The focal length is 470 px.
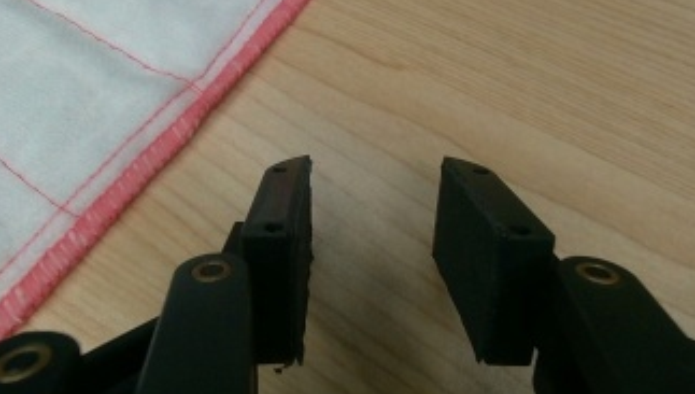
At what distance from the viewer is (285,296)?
6.9 cm

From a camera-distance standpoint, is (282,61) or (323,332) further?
(282,61)

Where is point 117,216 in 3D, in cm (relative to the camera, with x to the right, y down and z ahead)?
(-5.6, 0.5, 11.2)

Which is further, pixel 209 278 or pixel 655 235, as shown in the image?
pixel 655 235

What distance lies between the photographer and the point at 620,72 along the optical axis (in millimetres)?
140

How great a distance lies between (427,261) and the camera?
4.39 inches

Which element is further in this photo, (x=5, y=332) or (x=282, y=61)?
(x=282, y=61)

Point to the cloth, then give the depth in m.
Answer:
[35,80], 0.129 m

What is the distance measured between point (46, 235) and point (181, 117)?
0.044 m

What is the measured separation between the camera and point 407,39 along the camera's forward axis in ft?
0.466

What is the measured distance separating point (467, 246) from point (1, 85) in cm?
13.5

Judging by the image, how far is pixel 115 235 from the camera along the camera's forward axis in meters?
0.111

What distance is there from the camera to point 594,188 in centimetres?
12.2

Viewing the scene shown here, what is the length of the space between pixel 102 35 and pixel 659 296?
16.6cm

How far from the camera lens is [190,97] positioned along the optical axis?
128 millimetres

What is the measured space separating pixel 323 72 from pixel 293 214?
7.4 cm

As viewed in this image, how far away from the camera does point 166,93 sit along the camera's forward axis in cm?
12.9

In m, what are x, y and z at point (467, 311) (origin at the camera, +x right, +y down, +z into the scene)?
(0.021, 0.019, 0.082)
